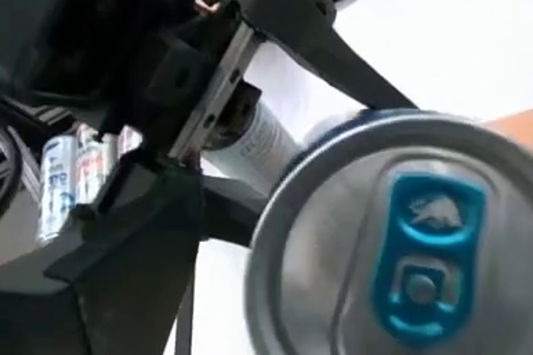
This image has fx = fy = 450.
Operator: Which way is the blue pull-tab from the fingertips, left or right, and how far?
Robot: 0.3 inches to the right.
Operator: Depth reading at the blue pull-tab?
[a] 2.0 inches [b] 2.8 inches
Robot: [b] 2.8 inches
